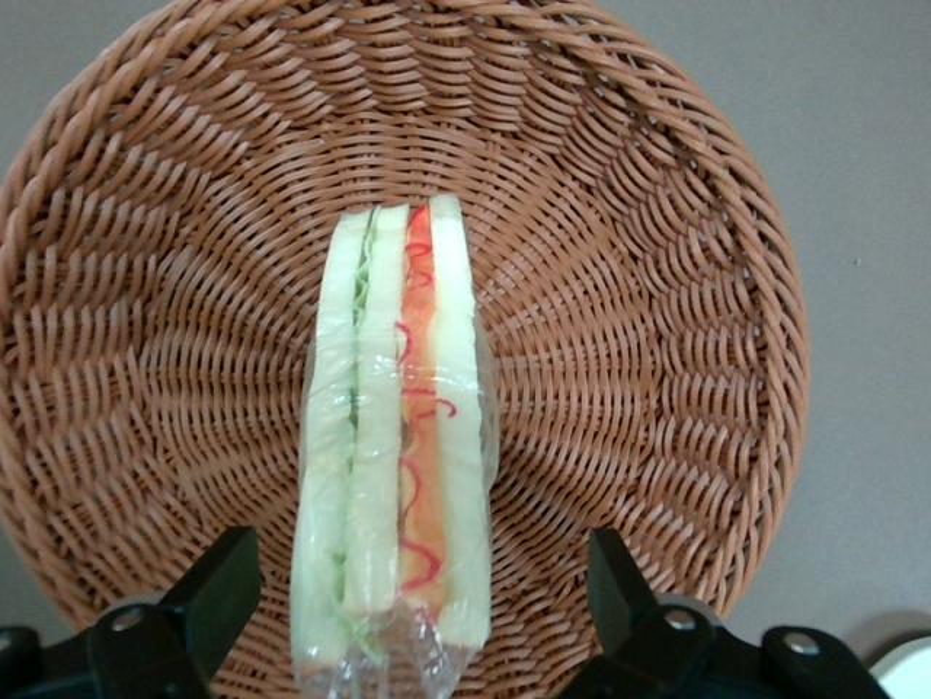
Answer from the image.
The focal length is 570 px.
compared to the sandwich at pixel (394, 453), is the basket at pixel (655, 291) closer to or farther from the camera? farther
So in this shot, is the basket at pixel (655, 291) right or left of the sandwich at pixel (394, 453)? right
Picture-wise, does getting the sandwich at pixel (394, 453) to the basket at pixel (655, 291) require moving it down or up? up
